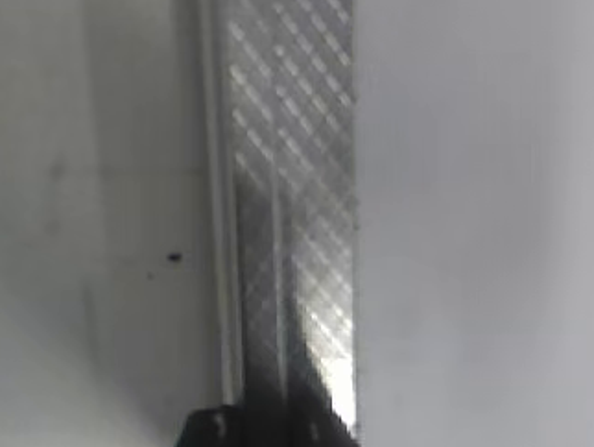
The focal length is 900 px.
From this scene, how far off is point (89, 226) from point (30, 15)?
0.082ft

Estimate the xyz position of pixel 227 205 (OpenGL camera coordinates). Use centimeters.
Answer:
(-0.8, 0.2, -10.6)

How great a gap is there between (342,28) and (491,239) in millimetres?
38

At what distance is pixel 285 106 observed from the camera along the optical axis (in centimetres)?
10.0

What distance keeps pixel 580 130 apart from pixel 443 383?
0.038 meters

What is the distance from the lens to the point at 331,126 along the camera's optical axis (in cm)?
10.2

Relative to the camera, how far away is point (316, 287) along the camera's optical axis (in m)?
0.107

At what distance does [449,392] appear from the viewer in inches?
4.96

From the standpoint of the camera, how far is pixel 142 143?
10.6 centimetres

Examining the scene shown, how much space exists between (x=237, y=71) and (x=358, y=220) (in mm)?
27

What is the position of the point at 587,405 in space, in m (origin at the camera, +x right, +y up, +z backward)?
(0.041, -0.026, -0.133)

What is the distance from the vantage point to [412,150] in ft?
0.374

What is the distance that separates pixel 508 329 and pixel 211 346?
4.1cm

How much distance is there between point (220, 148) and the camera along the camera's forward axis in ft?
0.344

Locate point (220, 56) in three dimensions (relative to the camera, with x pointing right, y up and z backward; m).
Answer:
(-0.008, 0.018, -0.100)

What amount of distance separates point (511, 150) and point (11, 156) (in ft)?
0.202

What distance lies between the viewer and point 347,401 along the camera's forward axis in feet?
0.371

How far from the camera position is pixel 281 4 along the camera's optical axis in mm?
97
